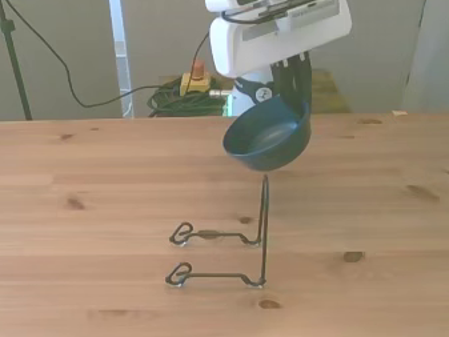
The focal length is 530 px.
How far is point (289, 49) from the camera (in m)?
0.67
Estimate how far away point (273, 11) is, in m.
0.65
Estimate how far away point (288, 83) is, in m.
0.69
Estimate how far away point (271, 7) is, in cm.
64.9
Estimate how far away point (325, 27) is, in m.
0.69
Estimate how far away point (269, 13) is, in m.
0.65
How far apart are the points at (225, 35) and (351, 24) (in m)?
0.19
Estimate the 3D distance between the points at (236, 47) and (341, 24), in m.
0.16
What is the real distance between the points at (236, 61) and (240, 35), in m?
0.03
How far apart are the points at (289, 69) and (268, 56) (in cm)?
4.2
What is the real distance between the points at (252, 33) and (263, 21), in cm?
2.1
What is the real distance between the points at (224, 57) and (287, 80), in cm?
10.0
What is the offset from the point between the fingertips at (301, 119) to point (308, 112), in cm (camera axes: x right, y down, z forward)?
0.6, -0.8, -1.2
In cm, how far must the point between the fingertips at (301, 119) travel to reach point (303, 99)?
3.2
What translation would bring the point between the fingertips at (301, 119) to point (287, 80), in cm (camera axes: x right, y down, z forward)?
-2.7, -4.8, -3.6
